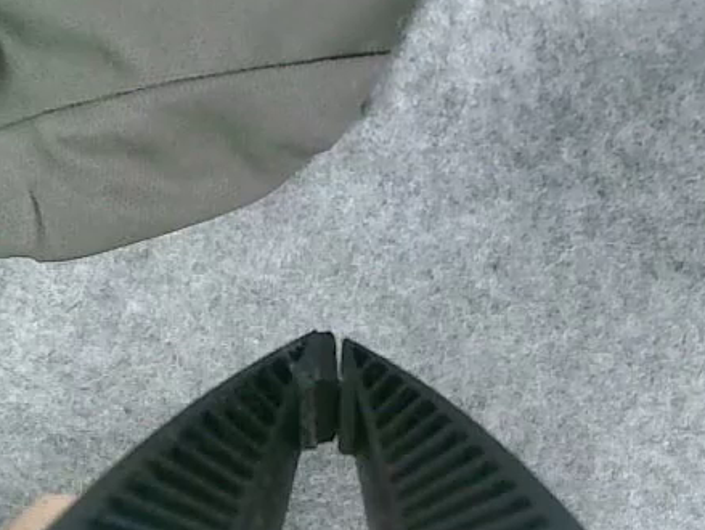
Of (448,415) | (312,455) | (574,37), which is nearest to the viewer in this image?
(448,415)

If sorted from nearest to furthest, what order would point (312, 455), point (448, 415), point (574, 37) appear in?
point (448, 415), point (574, 37), point (312, 455)

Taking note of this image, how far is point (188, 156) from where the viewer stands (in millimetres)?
203

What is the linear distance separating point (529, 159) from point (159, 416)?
0.441 ft

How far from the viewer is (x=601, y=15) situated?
195 mm

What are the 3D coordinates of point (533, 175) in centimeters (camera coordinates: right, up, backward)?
(5.3, 2.6, -20.7)

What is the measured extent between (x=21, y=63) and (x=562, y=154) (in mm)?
150

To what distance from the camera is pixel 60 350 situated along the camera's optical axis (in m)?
0.218

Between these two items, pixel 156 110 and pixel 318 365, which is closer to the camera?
pixel 318 365

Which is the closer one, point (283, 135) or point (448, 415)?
point (448, 415)

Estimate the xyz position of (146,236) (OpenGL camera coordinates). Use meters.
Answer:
(-0.058, 0.008, -0.209)

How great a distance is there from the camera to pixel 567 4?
194 mm

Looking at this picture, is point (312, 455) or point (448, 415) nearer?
point (448, 415)

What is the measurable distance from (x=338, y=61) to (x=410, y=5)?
0.025 meters

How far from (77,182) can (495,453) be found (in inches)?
5.92

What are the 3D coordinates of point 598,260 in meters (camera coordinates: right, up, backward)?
(0.074, 0.001, -0.215)

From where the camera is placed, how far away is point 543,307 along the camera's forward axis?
218 millimetres

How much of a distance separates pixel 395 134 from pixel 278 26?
1.69 inches

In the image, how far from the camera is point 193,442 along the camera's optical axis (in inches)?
4.06

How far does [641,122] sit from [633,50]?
21 mm

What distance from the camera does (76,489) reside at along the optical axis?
23.1 cm

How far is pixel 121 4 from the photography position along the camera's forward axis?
0.191 m

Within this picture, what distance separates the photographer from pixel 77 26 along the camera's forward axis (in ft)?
0.631
